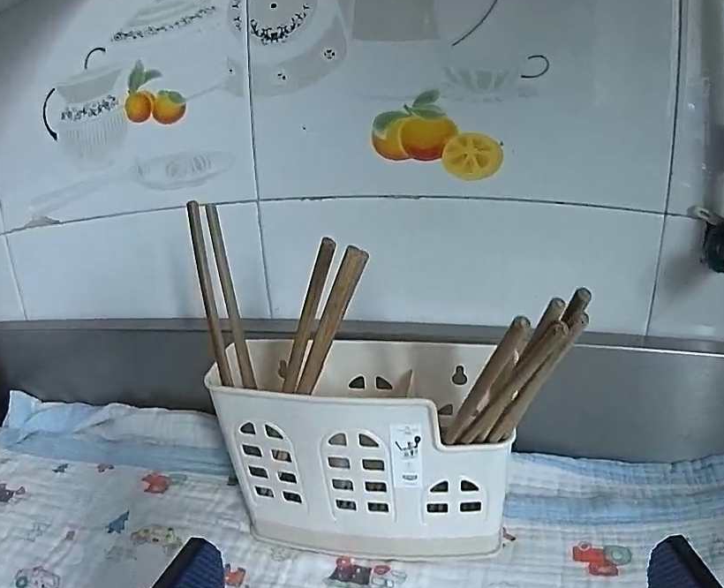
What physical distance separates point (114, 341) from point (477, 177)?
372mm

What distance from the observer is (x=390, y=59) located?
0.385 m

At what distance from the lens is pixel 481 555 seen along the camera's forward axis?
0.347 m

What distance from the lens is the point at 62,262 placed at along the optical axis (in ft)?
1.700

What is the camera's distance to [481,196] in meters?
0.409

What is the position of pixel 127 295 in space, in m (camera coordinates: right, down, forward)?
(-0.237, -0.006, 0.515)

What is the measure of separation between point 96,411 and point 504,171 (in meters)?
0.456

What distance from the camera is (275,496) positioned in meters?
0.357

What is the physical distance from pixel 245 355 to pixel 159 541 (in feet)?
0.560

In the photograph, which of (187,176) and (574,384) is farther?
(187,176)

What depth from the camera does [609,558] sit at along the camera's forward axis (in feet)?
1.076

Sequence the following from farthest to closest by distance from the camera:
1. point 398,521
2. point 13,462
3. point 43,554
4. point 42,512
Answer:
1. point 13,462
2. point 42,512
3. point 43,554
4. point 398,521

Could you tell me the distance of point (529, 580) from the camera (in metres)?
0.321

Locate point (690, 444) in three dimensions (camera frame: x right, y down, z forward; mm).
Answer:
(294, 127, 409)

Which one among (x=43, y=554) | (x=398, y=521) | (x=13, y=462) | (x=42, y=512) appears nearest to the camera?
(x=398, y=521)

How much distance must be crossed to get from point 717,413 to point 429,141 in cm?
33.6

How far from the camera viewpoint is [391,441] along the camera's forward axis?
31.1 cm

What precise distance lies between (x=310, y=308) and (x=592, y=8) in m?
0.296

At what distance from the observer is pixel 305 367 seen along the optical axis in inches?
11.96

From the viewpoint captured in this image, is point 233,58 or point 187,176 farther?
point 187,176

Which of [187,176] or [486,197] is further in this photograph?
[187,176]

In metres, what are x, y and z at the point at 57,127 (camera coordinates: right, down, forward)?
(-0.301, -0.175, 0.461)

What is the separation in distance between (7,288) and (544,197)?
58.2 cm
